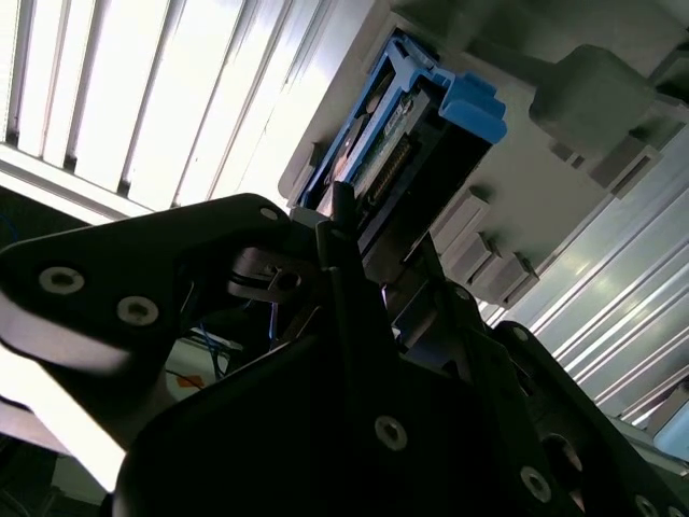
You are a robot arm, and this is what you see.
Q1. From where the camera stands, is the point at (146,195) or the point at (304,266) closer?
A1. The point at (304,266)

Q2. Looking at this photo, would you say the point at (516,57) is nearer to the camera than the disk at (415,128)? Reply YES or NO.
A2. NO

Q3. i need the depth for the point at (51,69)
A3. 27.4cm

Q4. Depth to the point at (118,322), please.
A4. 6.7cm

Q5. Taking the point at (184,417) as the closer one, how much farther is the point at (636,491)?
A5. 2.2cm

